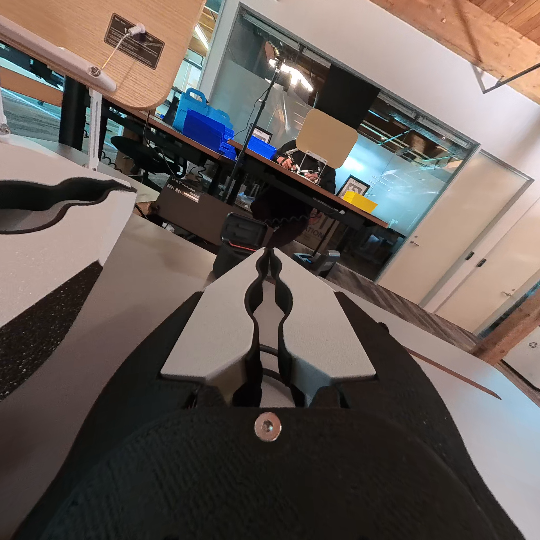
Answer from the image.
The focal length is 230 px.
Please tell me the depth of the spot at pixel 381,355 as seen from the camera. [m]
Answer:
0.07 metres.
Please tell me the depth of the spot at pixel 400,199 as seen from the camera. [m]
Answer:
3.58 metres.
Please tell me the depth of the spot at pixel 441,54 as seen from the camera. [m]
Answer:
2.86 metres.
